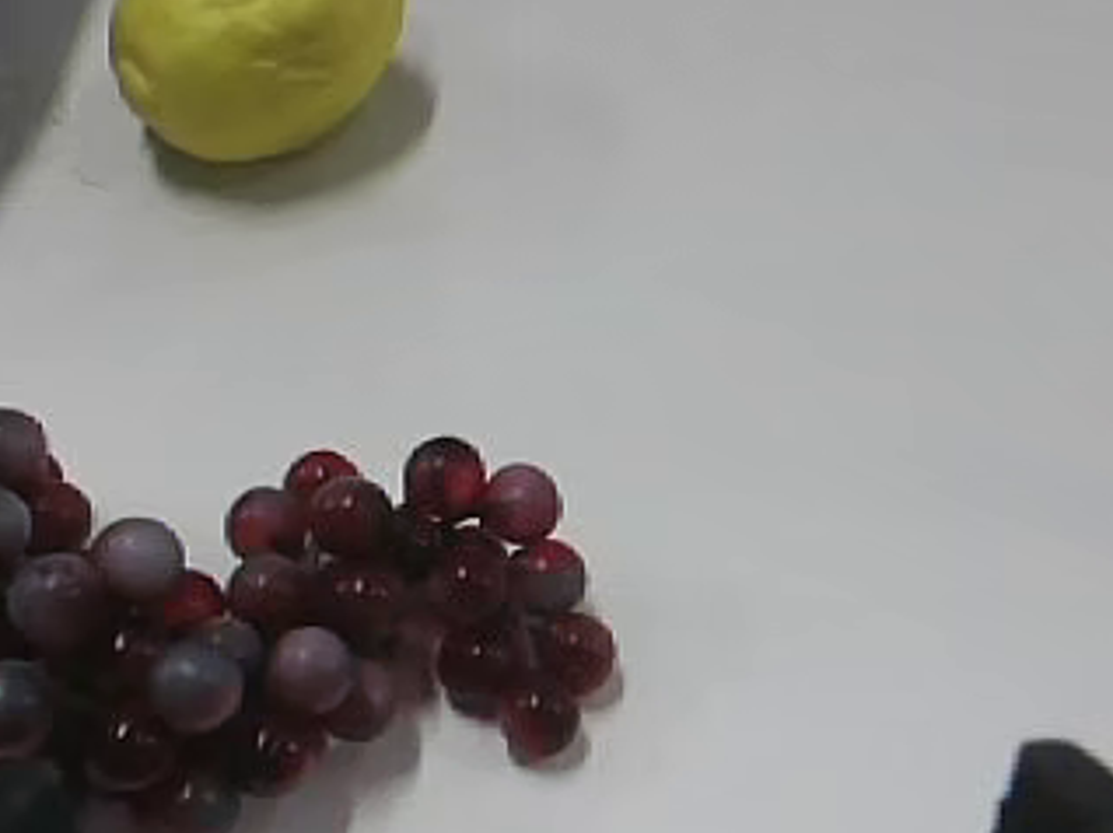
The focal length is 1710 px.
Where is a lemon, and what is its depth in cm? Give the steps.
Location: (257, 26)
Edges: (112, 62), (404, 3)
Size in pixels = √((404 - 112)² + (62 - 3)²) = 298 px
Physical size ≈ 7.8 cm
Distance = focal length · physical size / size in pixels = 1710 · 7.8 / 298 = 44.8 cm
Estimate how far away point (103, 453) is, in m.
0.415
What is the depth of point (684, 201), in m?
0.487
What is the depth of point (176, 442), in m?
0.419
